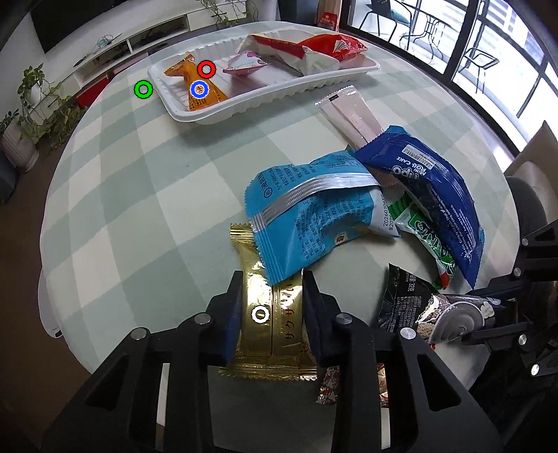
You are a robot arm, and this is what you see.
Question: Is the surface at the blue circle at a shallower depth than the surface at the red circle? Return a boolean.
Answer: true

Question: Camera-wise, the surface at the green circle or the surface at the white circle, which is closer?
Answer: the surface at the white circle

